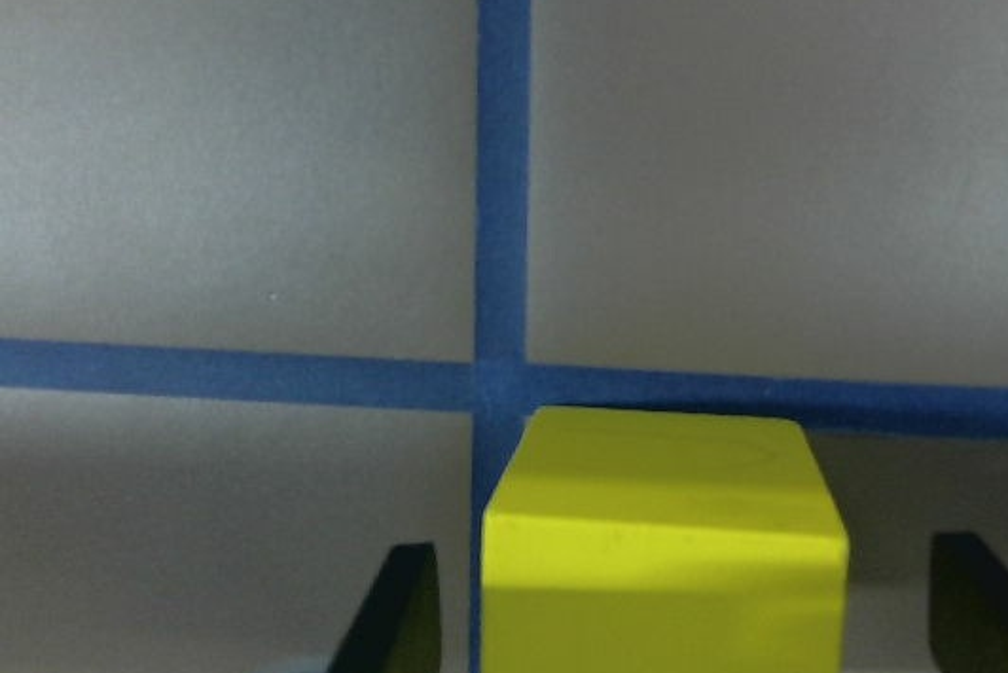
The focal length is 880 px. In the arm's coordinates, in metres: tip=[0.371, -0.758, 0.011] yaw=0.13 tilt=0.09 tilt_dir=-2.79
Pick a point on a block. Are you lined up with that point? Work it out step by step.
Block: at (662, 550)
Going straight down, the gripper lands at: (680, 538)
Error right in the image: about -0.002 m
Error up in the image: about 0.023 m
Image right, in the arm's axes = (cos(yaw), sin(yaw)) = (cos(0.13), sin(0.13)) = (0.992, 0.130)
Image up, in the arm's axes = (-sin(yaw), cos(yaw)) = (-0.130, 0.992)
Move = error right * image right + error up * image up = -0.002 * (0.992, 0.130) + 0.023 * (-0.130, 0.992) = (-0.005, 0.023) m
New position = tip + move = (0.371, -0.758) + (-0.005, 0.023) = (0.366, -0.735) m
Distance to move = sqrt((-0.005)^2 + 0.023^2) = 0.024 m
Lined up (within 0.02 m)? 0.024 >= 0.02, so no
